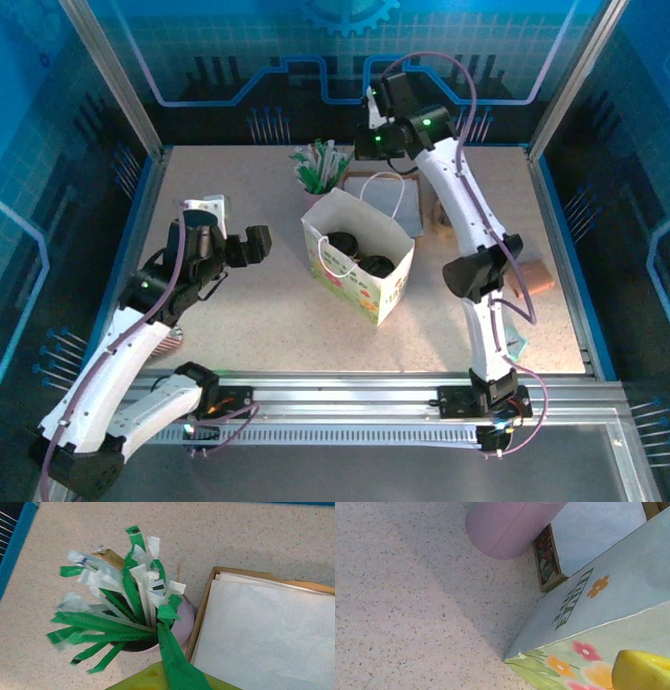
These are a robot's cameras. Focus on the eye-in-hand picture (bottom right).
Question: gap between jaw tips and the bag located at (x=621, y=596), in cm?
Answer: 15.4 centimeters.

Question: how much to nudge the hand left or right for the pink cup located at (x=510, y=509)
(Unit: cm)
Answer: Right by 4.9 centimeters.

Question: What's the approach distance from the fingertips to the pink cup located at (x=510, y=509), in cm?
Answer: 26.1 centimeters.

